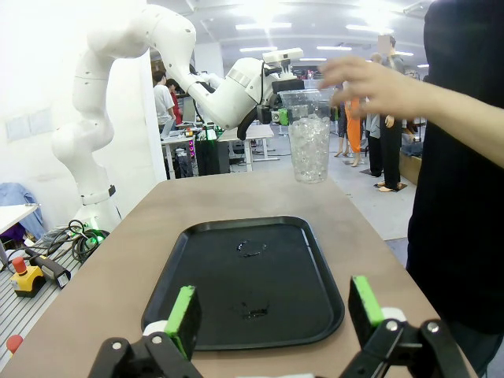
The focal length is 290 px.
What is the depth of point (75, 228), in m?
0.813
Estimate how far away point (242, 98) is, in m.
0.585
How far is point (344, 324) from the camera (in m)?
0.300
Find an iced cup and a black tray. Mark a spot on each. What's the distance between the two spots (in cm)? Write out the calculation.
Iced cup: pixel (307, 105), depth ≈ 40.8 cm
Black tray: pixel (260, 272), depth ≈ 42.4 cm
Gap across the image ≈ 25.9 cm
Depth gap = 42.4 - 40.8 = 1.6 cm
Distance = √(gap across the image² + depth gap²) = √(25.9² + 1.6²) = 25.9 cm
